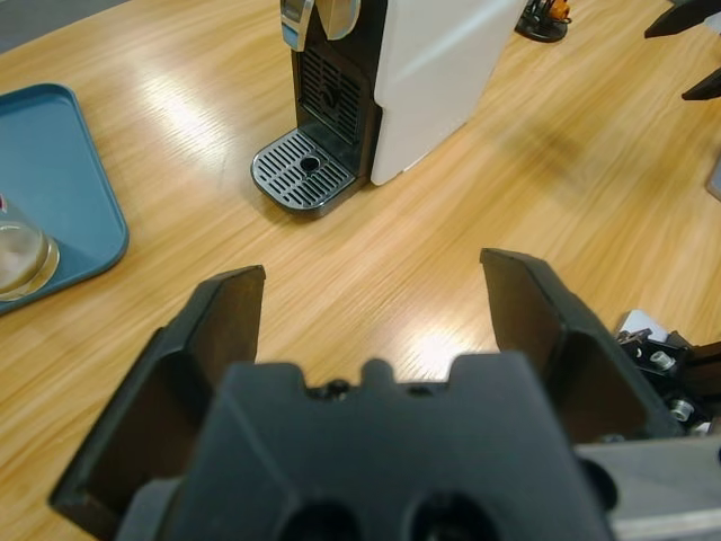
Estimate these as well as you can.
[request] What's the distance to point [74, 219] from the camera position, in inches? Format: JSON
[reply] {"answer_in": 11.4}
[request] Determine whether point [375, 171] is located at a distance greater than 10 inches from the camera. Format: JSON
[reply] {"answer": true}
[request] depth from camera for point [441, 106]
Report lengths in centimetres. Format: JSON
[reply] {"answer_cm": 32.0}
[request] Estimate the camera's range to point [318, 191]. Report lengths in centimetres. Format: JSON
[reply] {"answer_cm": 31.2}
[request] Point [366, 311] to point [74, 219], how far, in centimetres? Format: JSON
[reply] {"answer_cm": 26.7}
